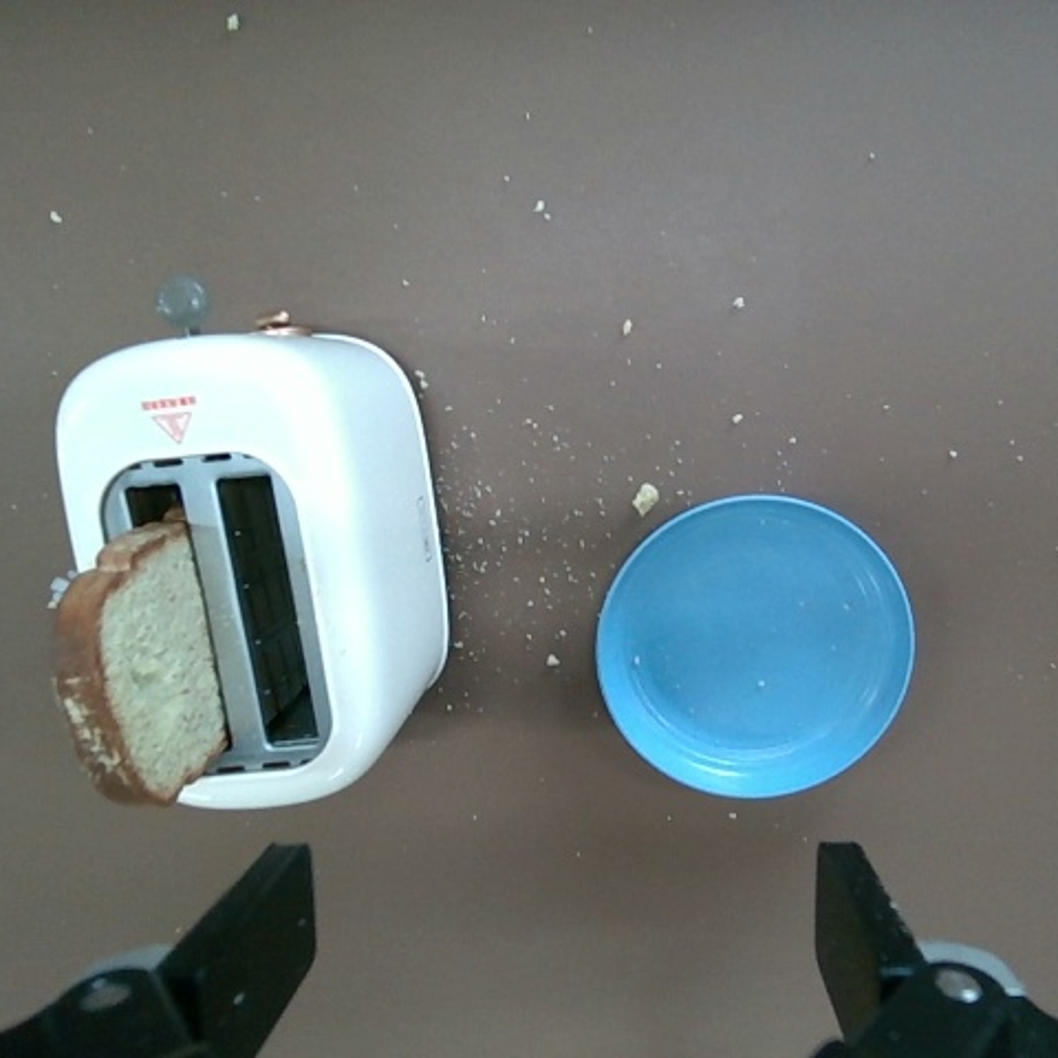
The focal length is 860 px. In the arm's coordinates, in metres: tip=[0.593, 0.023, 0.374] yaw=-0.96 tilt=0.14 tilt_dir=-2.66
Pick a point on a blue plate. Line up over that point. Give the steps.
Blue plate: pixel (754, 638)
Where the gripper would land: (616, 501)
Offset right in the picture: about 0.088 m
Offset up in the picture: about -0.089 m
Picture right, in the arm's axes = (cos(yaw), sin(yaw)) = (cos(-0.96), sin(-0.96)) = (0.574, -0.819)
Picture up, in the arm's axes = (-sin(yaw), cos(yaw)) = (0.819, 0.574)
Move = offset right * picture right + offset up * picture up = 0.088 * (0.574, -0.819) + (-0.089) * (0.819, 0.574) = (-0.022, -0.123) m
Target = tip + move = (0.593, 0.023) + (-0.022, -0.123) = (0.571, -0.100) m
Distance to move = sqrt((-0.022)^2 + (-0.123)^2) = 0.125 m
Lined up already (within 0.02 m)? 0.125 >= 0.02, so no
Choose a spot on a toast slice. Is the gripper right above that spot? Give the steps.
Toast slice: pixel (137, 677)
Where the gripper would land: (616, 501)
Offset right in the picture: about -0.186 m
Offset up in the picture: about -0.028 m
Picture right, in the arm's axes = (cos(yaw), sin(yaw)) = (cos(-0.96), sin(-0.96)) = (0.574, -0.819)
Picture up, in the arm's axes = (-sin(yaw), cos(yaw)) = (0.819, 0.574)
Move = offset right * picture right + offset up * picture up = -0.186 * (0.574, -0.819) + (-0.028) * (0.819, 0.574) = (-0.130, 0.136) m
Target = tip + move = (0.593, 0.023) + (-0.130, 0.136) = (0.463, 0.159) m
Distance to move = sqrt((-0.130)^2 + 0.136^2) = 0.188 m
Lined up (within 0.02 m)? 0.188 >= 0.02, so no
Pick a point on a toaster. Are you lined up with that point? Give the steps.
Toaster: pixel (278, 430)
Where the gripper would land: (616, 501)
Offset right in the picture: about -0.141 m
Offset up in the picture: about 0.063 m
Picture right, in the arm's axes = (cos(yaw), sin(yaw)) = (cos(-0.96), sin(-0.96)) = (0.574, -0.819)
Picture up, in the arm's axes = (-sin(yaw), cos(yaw)) = (0.819, 0.574)
Move = offset right * picture right + offset up * picture up = -0.141 * (0.574, -0.819) + 0.063 * (0.819, 0.574) = (-0.029, 0.152) m
Target = tip + move = (0.593, 0.023) + (-0.029, 0.152) = (0.564, 0.175) m
Distance to move = sqrt((-0.029)^2 + 0.152^2) = 0.155 m
Lined up (within 0.02 m)? 0.155 >= 0.02, so no
